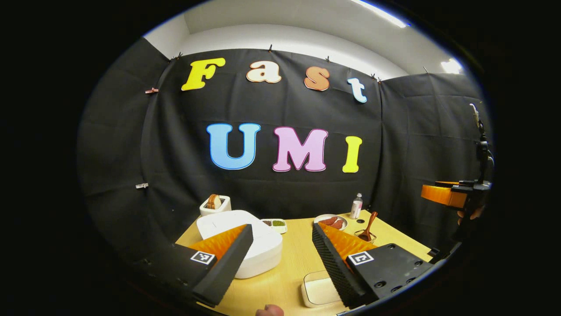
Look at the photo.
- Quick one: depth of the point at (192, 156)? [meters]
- The depth is 0.765 meters.
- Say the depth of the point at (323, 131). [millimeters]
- The point at (323, 131) sits about 880 millimeters away.
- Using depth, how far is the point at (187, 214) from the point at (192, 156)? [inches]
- Roughly 18.9 inches.
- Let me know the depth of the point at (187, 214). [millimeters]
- I'd say 770 millimeters.
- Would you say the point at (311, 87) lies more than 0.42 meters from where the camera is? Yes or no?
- yes
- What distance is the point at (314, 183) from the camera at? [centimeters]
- 89.3 centimeters, roughly.
